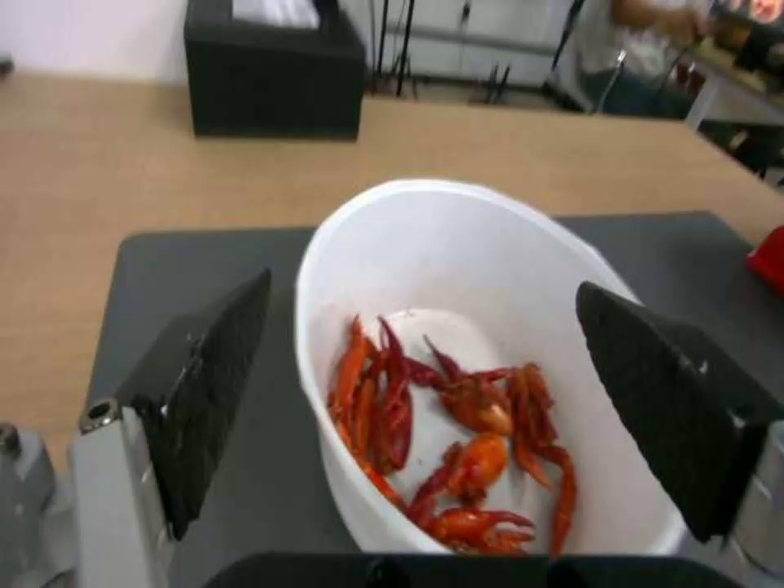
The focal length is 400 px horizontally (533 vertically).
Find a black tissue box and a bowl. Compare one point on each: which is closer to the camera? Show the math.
Black tissue box: at (262, 80), depth ≈ 47.4 cm
Bowl: at (458, 262), depth ≈ 35.1 cm
Compare the depths: 35.1 < 47.4
Closer: bowl
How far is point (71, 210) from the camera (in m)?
0.38
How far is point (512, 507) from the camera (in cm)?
27.1
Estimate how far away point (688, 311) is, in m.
0.47
